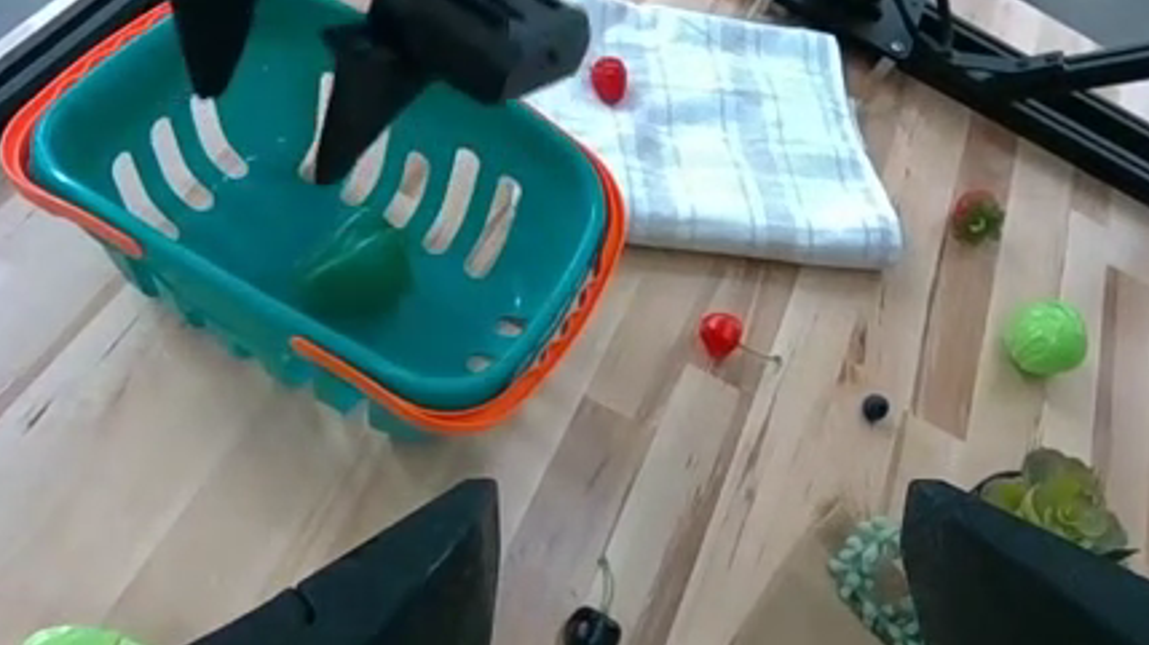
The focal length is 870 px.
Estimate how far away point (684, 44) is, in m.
0.59
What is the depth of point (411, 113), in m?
0.44
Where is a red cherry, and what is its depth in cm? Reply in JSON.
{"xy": [609, 76], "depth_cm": 54.4}
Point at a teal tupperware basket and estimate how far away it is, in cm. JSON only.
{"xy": [502, 268], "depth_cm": 46.9}
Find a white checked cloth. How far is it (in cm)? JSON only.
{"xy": [727, 143], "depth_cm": 56.0}
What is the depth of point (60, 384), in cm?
38.8
